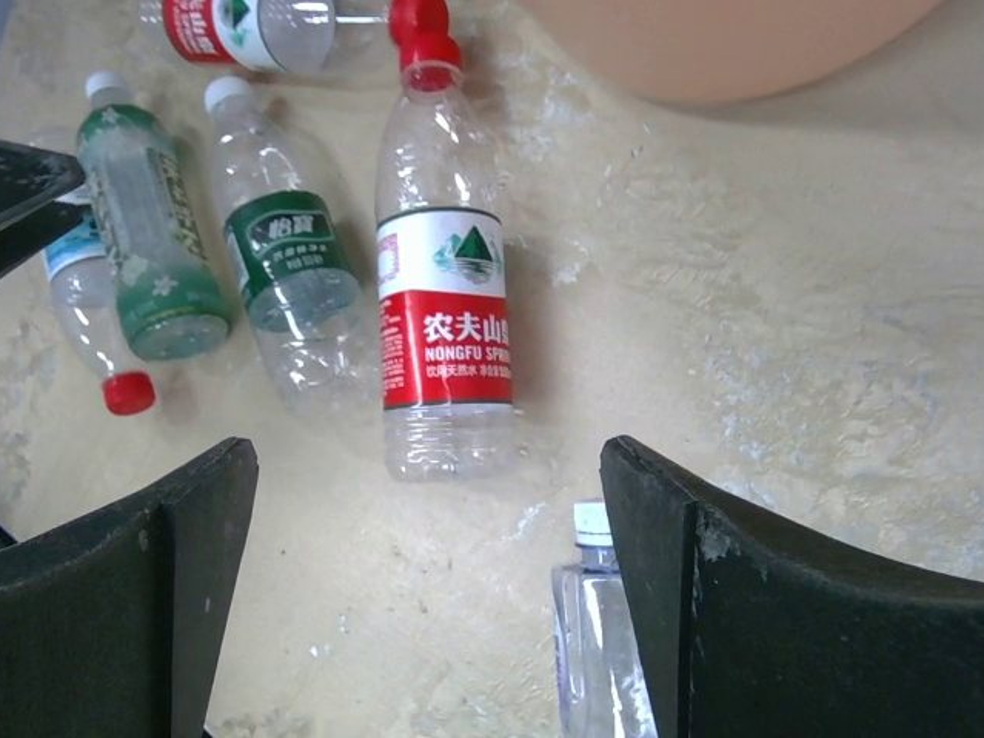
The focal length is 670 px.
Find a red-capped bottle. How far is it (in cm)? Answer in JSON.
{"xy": [447, 359], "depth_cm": 29.8}
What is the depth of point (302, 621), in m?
0.402
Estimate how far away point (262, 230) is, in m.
0.361
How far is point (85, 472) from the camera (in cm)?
52.1
